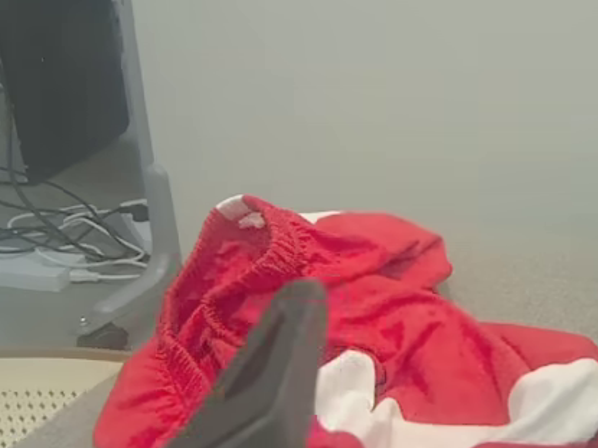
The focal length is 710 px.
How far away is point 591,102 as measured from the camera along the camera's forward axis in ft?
2.384

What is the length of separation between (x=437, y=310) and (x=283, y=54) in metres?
0.634

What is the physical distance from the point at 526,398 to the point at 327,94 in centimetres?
69.1

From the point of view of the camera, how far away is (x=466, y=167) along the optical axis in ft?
2.755

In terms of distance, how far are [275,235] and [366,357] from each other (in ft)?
0.294

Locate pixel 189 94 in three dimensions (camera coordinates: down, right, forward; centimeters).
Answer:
(-17.6, -14.2, 103.9)

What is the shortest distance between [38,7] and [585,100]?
146.6cm

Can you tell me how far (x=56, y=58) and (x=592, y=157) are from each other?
1.517 m

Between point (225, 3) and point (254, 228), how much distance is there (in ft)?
2.038

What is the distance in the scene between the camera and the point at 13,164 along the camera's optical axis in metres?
1.893

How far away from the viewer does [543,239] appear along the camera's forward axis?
50.1cm

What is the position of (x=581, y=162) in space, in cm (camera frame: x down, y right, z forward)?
(-7.1, 31.4, 75.5)

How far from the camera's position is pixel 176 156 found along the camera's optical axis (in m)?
1.098

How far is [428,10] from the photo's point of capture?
2.621ft

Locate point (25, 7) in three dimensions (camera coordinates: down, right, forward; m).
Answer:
(-0.487, -0.601, 1.801)

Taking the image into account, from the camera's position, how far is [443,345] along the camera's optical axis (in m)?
0.334

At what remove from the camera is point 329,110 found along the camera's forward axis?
0.921m

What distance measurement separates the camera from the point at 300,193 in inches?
39.01
